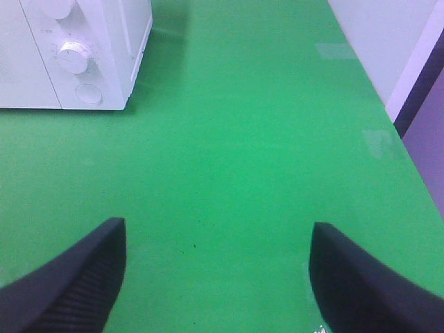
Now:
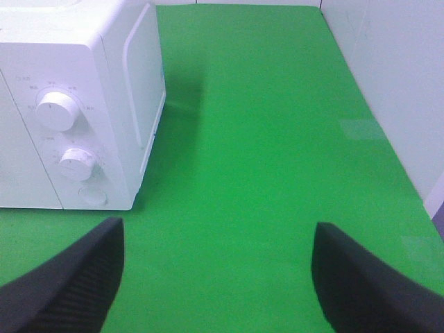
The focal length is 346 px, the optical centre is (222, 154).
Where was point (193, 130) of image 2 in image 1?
[179, 51]
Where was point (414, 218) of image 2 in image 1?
[376, 118]
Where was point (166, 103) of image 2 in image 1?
[154, 28]
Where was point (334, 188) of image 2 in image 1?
[307, 97]
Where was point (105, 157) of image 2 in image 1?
[99, 51]
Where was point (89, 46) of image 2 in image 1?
out of view
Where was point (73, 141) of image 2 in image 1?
[69, 34]
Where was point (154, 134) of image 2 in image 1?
[142, 52]
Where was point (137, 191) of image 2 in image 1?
[129, 96]
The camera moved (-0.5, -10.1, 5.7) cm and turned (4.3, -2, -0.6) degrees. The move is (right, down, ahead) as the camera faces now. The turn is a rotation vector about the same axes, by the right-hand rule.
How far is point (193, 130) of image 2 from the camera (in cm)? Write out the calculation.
In image 1: (179, 51)
Lens distortion: small
Without the rotation = (179, 51) rotated by (-4.3, 2, 0.6) degrees = (193, 79)
Disparity in y = 79 - 130 = -51 px
Pixels from centre = 79 - 154 = -75 px
Depth = (focal length * move down - pixels from centre * move ahead) / disparity = (346 * (-10.1) - (-75) * 5.7) / (-51) = (-3494.6 - (-427.5)) / (-51) = -3067.1 / (-51) = 60.1 cm
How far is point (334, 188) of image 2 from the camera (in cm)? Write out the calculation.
In image 1: (307, 97)
Lens distortion: small
Without the rotation = (307, 97) rotated by (-4.3, 2, 0.6) degrees = (320, 124)
Disparity in y = 124 - 188 = -64 px
Pixels from centre = 124 - 154 = -30 px
Depth = (focal length * move down - pixels from centre * move ahead) / disparity = (346 * (-10.1) - (-30) * 5.7) / (-64) = (-3494.6 - (-171)) / (-64) = -3323.6 / (-64) = 51.9 cm
